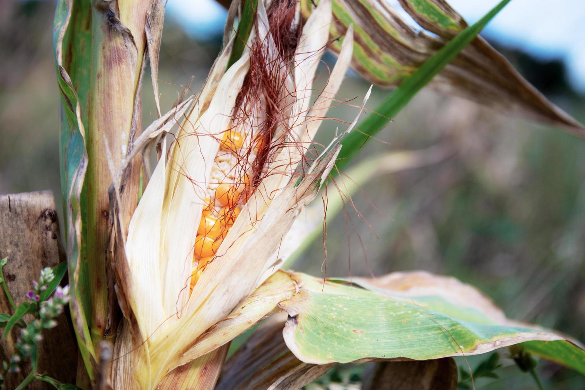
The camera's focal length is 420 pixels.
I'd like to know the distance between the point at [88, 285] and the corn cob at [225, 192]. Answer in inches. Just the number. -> 2.8
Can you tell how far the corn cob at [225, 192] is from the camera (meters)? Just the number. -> 0.205
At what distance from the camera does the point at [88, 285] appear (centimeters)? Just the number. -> 17.6
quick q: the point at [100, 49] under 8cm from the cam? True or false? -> false
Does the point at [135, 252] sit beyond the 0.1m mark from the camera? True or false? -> true
